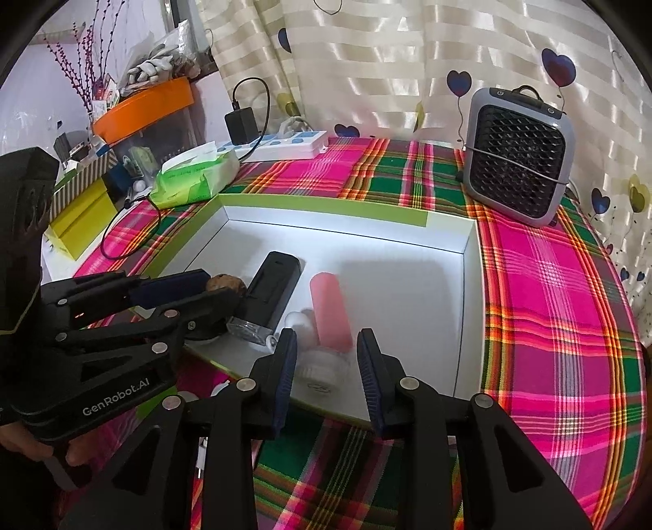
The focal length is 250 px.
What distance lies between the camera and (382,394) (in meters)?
0.073

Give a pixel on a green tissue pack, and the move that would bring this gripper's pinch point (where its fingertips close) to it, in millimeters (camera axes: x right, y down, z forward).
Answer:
[196,177], offset (-182, -172, 171)

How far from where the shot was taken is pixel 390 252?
0.194 m

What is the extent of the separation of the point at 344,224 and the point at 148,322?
0.163 metres

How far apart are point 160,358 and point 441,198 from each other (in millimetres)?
281

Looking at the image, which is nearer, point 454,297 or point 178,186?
point 454,297

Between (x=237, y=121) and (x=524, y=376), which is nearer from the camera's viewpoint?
(x=524, y=376)

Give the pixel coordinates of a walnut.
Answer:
[224,283]

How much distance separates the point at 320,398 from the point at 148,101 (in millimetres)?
567

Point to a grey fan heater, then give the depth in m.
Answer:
[518,156], 0.167 m

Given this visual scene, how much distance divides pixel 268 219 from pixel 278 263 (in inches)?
3.05

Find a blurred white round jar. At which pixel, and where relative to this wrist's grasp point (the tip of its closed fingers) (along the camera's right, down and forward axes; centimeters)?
[322,367], offset (-0.2, 0.9, -1.5)

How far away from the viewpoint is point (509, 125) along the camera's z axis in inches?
6.07

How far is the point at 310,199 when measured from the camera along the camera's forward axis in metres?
0.202

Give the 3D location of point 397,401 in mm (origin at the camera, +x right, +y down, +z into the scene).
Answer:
(24, 42, 73)

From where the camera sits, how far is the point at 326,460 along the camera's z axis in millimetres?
103

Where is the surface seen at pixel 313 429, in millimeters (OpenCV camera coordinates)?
(-6, 84, 116)

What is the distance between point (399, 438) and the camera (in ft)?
0.217

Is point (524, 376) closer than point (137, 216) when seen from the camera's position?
Yes

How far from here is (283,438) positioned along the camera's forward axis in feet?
0.375

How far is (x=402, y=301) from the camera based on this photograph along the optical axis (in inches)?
6.42

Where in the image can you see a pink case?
[331, 311]
